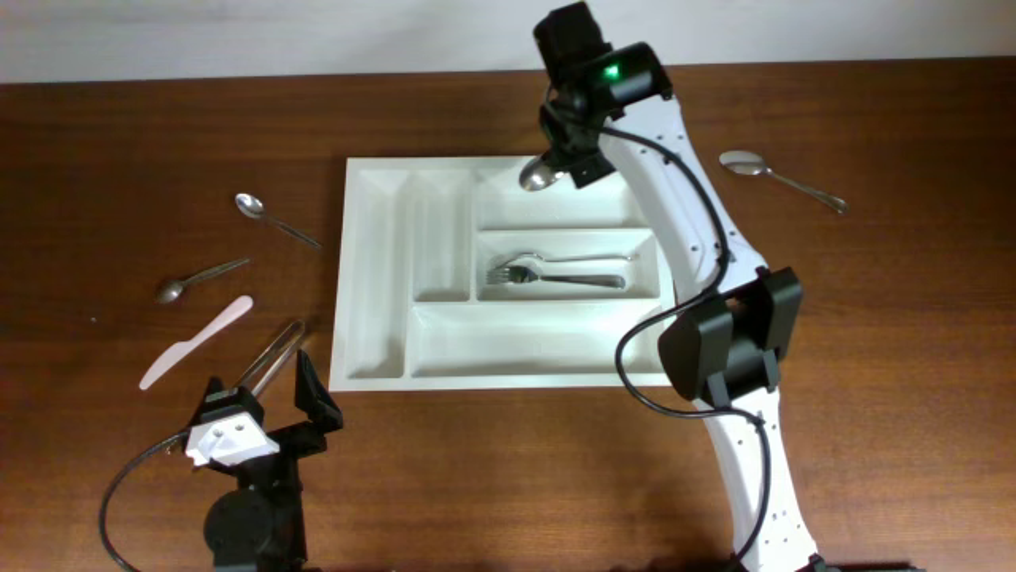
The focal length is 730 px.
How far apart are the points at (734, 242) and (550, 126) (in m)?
0.298
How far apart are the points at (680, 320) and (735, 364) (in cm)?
7.1
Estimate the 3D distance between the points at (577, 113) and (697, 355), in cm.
23.1
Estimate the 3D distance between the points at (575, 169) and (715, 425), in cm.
31.8
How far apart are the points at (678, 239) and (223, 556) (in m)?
0.444
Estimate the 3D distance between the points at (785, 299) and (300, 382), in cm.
45.4
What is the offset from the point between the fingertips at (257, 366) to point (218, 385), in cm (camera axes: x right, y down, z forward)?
-4.3, 2.0, 0.3
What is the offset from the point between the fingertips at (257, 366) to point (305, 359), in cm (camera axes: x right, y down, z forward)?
5.3, -0.8, -0.9
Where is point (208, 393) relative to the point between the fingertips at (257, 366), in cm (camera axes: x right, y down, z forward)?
-4.4, 2.6, -1.9
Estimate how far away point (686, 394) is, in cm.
63.3
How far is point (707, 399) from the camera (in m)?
0.624
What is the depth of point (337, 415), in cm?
73.7
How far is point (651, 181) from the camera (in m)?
0.595
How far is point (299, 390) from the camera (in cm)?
70.8
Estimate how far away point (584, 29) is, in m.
0.682
